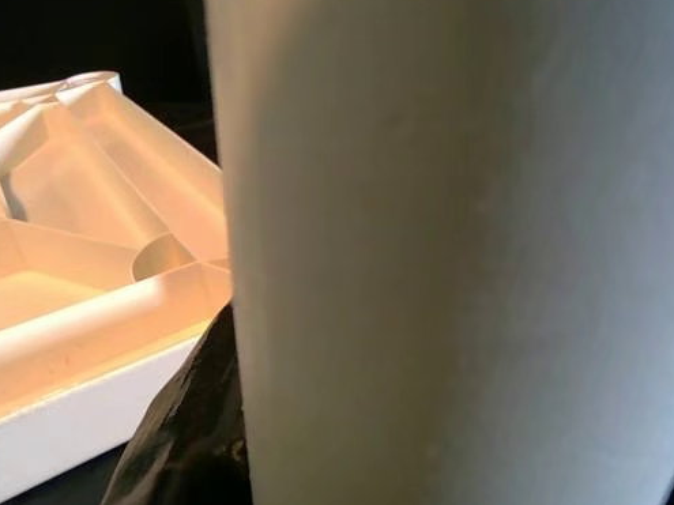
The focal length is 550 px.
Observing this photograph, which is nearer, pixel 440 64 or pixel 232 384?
pixel 440 64

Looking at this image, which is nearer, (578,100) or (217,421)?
(578,100)

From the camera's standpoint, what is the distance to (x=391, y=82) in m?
0.045

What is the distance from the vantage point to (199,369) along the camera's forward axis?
2.72 inches

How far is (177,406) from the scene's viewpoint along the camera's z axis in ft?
0.216

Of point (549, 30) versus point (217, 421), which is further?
point (217, 421)

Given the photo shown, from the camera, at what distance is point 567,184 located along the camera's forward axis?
46 millimetres

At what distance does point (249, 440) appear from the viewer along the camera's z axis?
0.062 m

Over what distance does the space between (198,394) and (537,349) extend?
0.129ft

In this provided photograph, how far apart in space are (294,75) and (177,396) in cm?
4.1

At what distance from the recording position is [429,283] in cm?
5.0

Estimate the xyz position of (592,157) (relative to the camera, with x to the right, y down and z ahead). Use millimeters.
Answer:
(21, -8, 45)

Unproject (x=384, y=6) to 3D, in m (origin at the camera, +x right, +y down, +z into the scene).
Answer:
(0.004, -0.020, 0.043)

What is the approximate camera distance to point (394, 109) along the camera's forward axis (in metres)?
0.046

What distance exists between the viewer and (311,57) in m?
0.047

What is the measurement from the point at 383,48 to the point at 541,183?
1.7cm

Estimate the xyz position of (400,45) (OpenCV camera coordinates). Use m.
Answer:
(0.005, -0.017, 0.044)

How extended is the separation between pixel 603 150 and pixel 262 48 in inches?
1.22

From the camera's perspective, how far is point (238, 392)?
0.066 m

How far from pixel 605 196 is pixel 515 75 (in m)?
0.013
